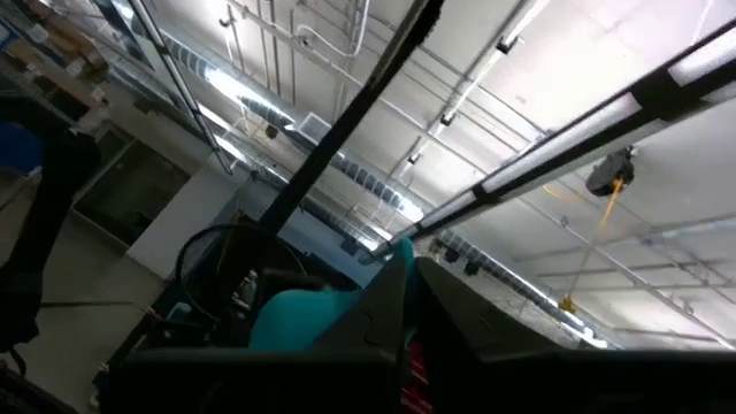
The surface at [374, 237] from the surface at [353, 83], distance (meters)? Digits only. 2.47
in the picture how much farther away the surface at [353, 83] is than the surface at [605, 106]
(Unit: meters) Digits only. 1.72
how much deeper in the frame is the surface at [374, 237] than the surface at [697, 337]
(Unit: meters) Digits only. 1.51
Next, the distance between the surface at [512, 147] and the surface at [504, 267]. (Unit: meters) Digits only. 1.84
closer one? the surface at [208, 191] / the surface at [504, 267] surface at [504, 267]
In this picture, how far from the camera is the surface at [512, 147] (meters)? Digits only. 2.95
